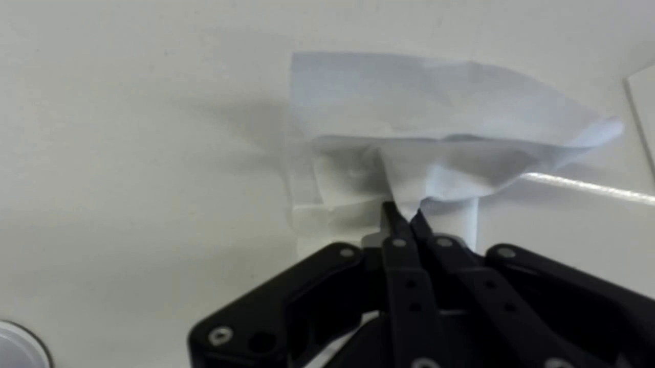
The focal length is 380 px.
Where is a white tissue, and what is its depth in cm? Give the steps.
Location: (446, 125)
Endpoints: (297, 127), (586, 151)
Size in pixels = √((586 - 297)² + (151 - 127)²) = 290 px
Actual size ≈ 12.9 cm
Distance = focal length · actual size / size in pixels = 380 · 12.9 / 290 = 16.9 cm
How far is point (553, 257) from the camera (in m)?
0.18
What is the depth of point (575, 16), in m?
0.15
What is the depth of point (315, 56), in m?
0.15
